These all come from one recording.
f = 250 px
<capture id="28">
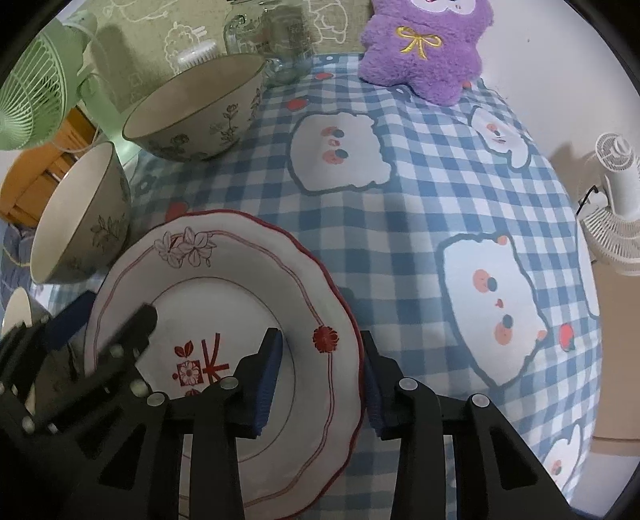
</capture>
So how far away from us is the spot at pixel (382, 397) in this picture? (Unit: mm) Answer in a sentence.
The depth is 74 mm.
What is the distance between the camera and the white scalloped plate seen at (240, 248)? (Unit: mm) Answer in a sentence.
I'd estimate 123 mm.
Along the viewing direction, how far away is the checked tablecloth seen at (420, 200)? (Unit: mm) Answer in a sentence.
It's roughly 155 mm from the lens.
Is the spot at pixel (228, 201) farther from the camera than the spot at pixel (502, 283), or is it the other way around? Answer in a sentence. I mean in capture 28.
The spot at pixel (228, 201) is further away.
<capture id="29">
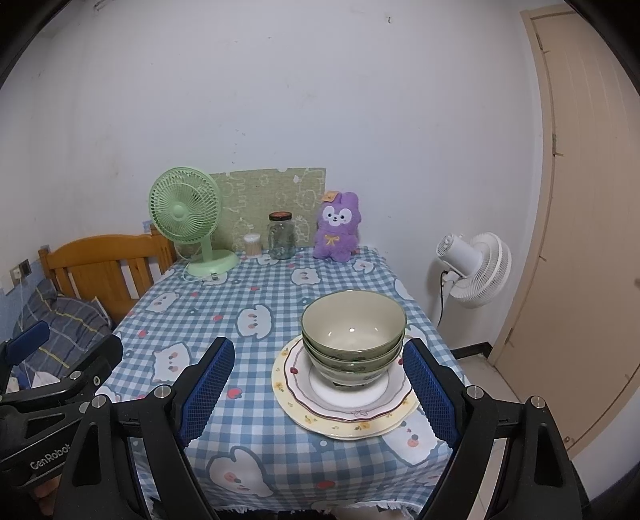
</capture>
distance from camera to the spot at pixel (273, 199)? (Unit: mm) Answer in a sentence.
It's 776 mm away.
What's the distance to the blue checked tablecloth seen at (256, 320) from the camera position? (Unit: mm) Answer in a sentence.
I'd estimate 492 mm.
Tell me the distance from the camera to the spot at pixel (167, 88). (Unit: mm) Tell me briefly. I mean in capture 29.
Close to 540 mm.
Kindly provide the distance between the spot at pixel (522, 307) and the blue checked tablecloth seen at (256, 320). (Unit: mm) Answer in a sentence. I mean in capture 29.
They're about 1283 mm apart.
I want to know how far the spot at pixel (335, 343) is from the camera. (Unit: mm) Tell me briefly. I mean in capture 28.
About 101 mm from the camera.
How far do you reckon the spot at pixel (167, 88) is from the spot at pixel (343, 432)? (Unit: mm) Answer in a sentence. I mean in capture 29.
It comes to 1026 mm.
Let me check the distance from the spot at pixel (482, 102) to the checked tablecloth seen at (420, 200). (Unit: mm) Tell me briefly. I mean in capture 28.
215 mm or so.
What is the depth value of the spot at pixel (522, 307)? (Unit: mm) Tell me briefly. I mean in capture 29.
954 mm.
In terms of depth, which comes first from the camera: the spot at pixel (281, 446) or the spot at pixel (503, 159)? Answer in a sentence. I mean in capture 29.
I'd say the spot at pixel (281, 446).
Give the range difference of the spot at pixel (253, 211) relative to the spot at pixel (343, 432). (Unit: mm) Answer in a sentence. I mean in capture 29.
The spot at pixel (253, 211) is 553 mm farther back.
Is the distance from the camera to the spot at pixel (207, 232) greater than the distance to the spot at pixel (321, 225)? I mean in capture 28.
No.
